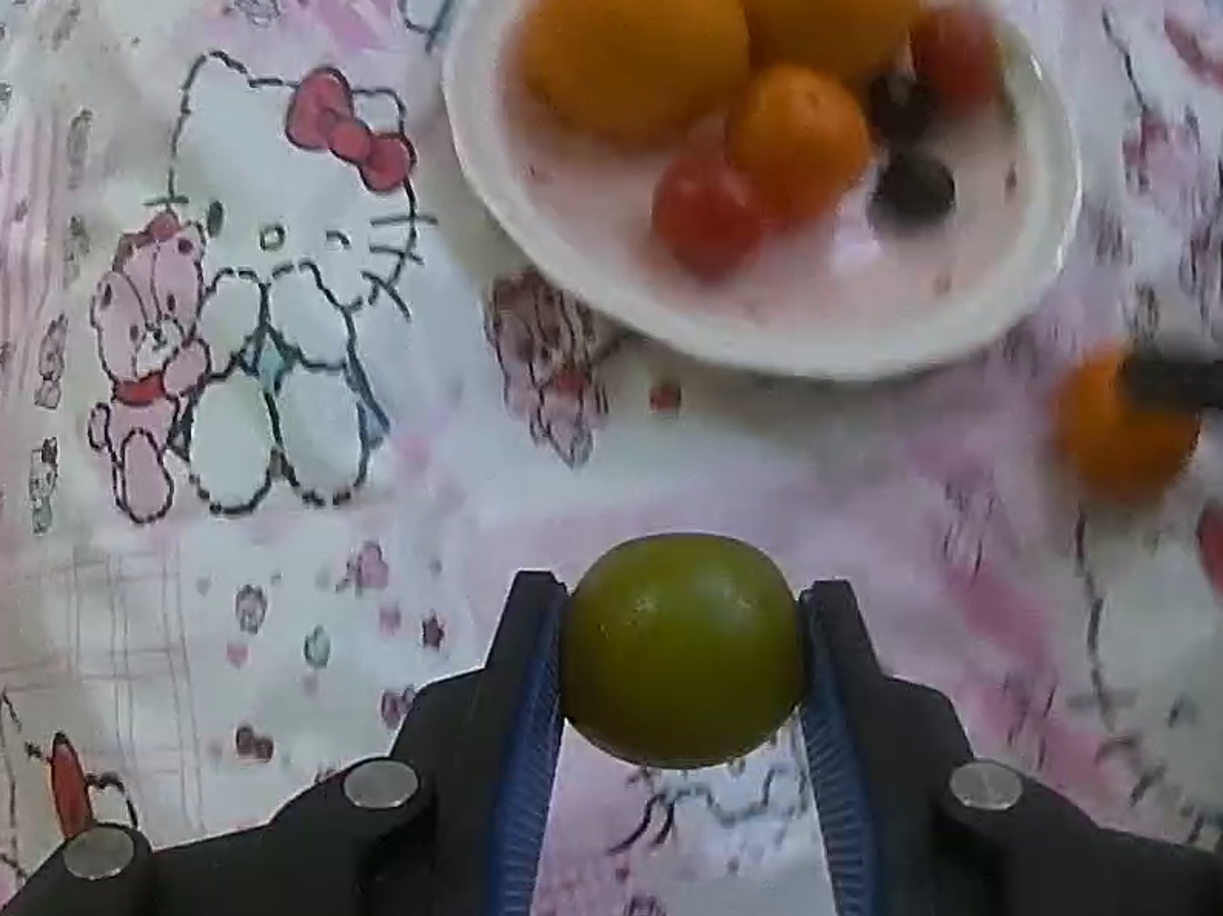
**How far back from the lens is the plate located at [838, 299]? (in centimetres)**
27.2 centimetres.

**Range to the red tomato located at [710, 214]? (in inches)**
10.1 inches.

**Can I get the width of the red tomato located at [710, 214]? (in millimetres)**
28 millimetres.

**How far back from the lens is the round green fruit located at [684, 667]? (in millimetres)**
105 millimetres.

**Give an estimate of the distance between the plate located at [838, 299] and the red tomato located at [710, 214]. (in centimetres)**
4.6 centimetres.

